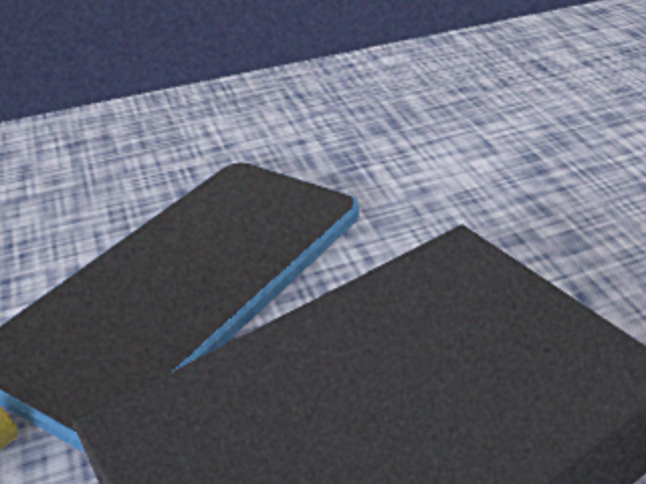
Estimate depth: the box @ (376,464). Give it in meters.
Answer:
0.203 m
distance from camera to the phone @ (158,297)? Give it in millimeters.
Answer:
315 mm
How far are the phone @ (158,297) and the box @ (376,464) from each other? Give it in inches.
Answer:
5.5 in
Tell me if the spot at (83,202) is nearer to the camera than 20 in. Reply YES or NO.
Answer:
YES
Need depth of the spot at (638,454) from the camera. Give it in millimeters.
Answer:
224 mm
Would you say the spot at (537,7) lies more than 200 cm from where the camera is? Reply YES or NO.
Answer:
YES
